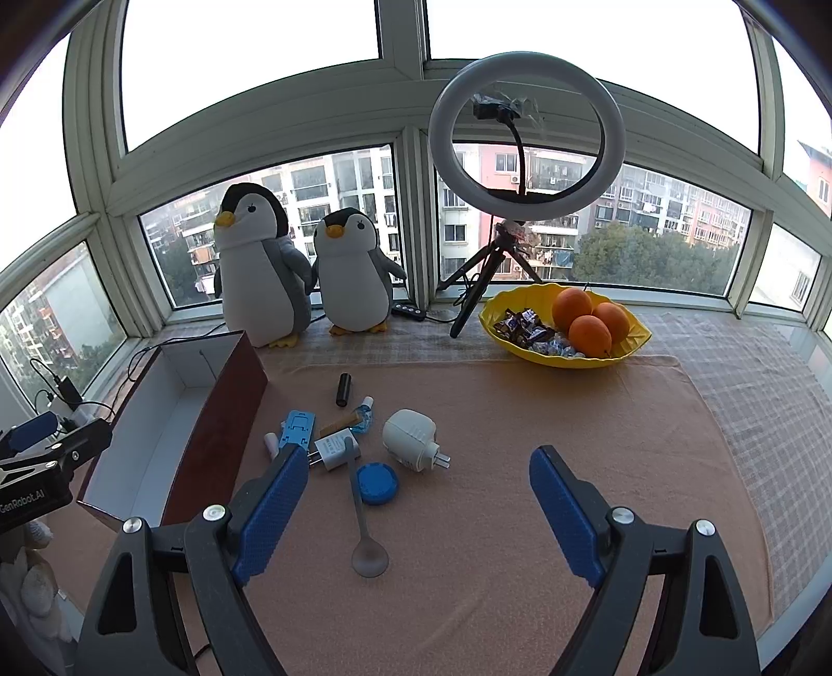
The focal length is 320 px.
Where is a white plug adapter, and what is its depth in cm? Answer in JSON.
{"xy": [411, 440], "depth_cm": 32.9}
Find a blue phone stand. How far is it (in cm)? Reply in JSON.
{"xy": [297, 429], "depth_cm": 38.9}
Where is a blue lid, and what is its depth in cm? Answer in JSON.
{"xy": [378, 484], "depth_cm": 32.9}
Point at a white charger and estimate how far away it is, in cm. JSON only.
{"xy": [336, 450], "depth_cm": 35.5}
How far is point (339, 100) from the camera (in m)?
0.353
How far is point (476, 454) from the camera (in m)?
0.366
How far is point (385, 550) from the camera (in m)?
0.283
